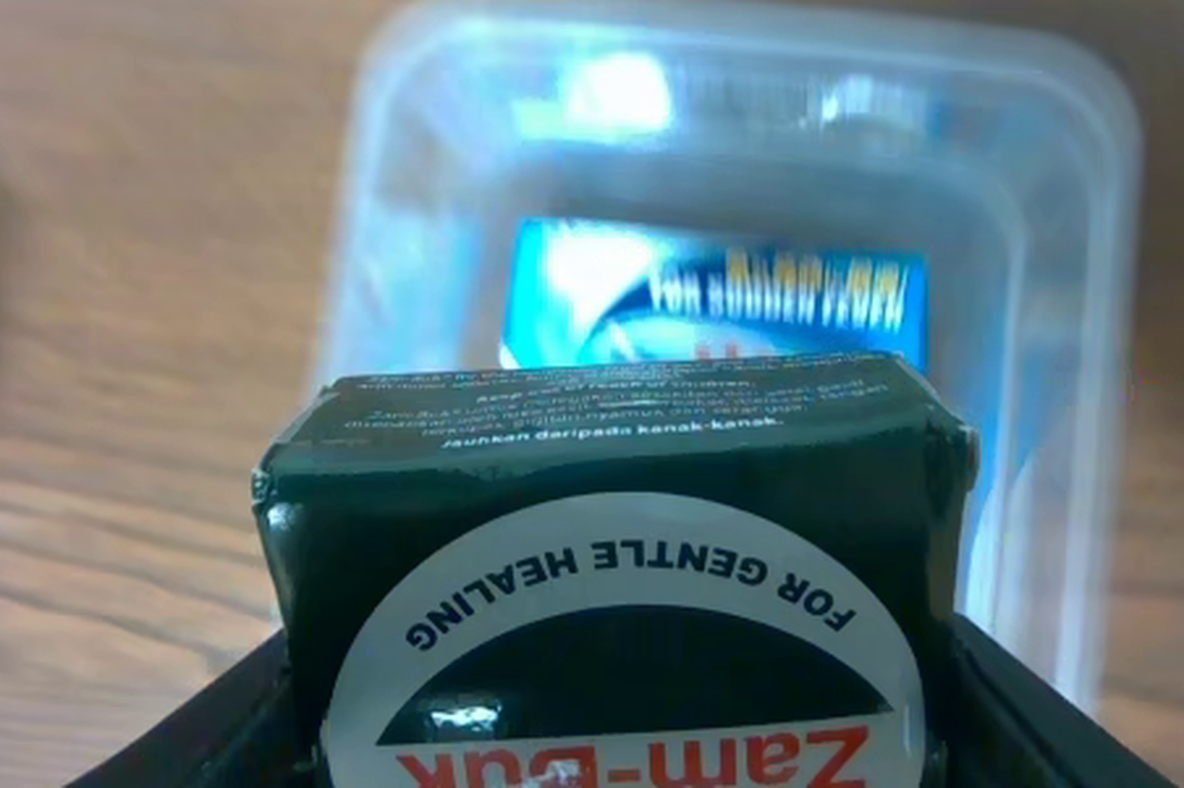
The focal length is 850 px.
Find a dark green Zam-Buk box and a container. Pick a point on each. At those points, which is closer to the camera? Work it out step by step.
Dark green Zam-Buk box: at (614, 558), depth ≈ 7.0 cm
Container: at (813, 126), depth ≈ 24.5 cm
Depths: 7.0 < 24.5
Closer: dark green Zam-Buk box
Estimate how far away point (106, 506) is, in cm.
25.3
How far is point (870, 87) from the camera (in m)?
0.245
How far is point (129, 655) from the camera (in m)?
0.248
